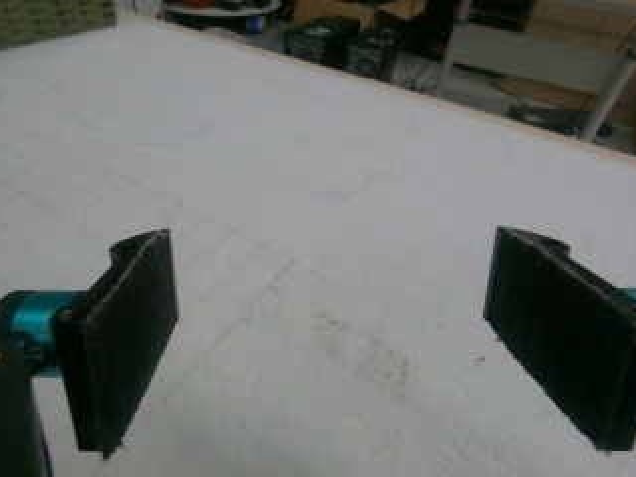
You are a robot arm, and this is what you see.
The point at (185,436) is how far from the camera? Use cm. No need to be exact. Use a full sentence.
The point at (185,436) sits 15 centimetres from the camera.
the depth at the point at (126,138)? Use cm. No need to be exact. Use a full sentence.
In camera coordinates, the point at (126,138) has a depth of 30 centimetres.
distance from camera to the point at (585,249)? Use cm. No need to be exact. Use a full sentence.
The distance from the camera to the point at (585,249) is 27 centimetres.
Distance of the point at (563,386) from the lens? Use cm. No need to be exact. Use a full sentence.
Looking through the camera, the point at (563,386) is about 8 centimetres away.
At what distance from the camera does the point at (573,289) appear? Use cm. No need to be exact. Use a full sentence.
Measured from the camera, the point at (573,289) is 8 centimetres away.
